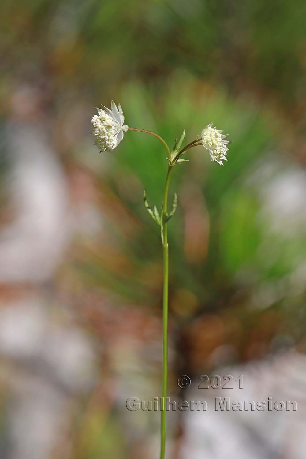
Question: Can I get the width of the slender stalk at (155, 136)? Answer in a sentence.
Answer: The physical width of the slender stalk at (155, 136) comes out to 0.001 m.

Question: The small white floret at (109, 127) width? Answer in a sentence.
Answer: The small white floret at (109, 127) is roughly 0.015 m across.

Question: In three-dimensional space, how far apart are the small white floret at (109, 127) and the slender stalk at (155, 136)? Answer in a sentence.
Answer: The Euclidean distance from the small white floret at (109, 127) to the slender stalk at (155, 136) measures 0.017 m.

